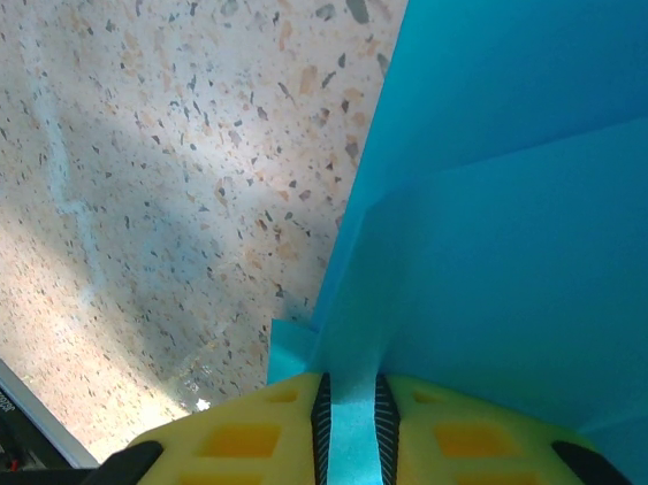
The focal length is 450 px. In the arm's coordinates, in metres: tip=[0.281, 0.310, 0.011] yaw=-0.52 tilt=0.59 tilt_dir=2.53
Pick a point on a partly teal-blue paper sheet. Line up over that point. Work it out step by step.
Partly teal-blue paper sheet: at (521, 263)
Spot straight below the gripper: (354, 394)
Offset right in the picture ≈ 0.029 m
Offset up in the picture ≈ 0.038 m
Picture right, in the arm's axes = (cos(yaw), sin(yaw)) = (cos(-0.52), sin(-0.52)) = (0.868, -0.497)
Picture up, in the arm's axes = (-sin(yaw), cos(yaw)) = (0.497, 0.868)
Move = offset right * picture right + offset up * picture up = 0.029 * (0.868, -0.497) + 0.038 * (0.497, 0.868) = (0.044, 0.019) m
Goal = tip + move = (0.281, 0.310) + (0.044, 0.019) = (0.325, 0.329) m
Length of the move = sqrt(0.044^2 + 0.019^2) = 0.048 m
Already lined up (within 0.02 m)? 0.048 >= 0.02, so no
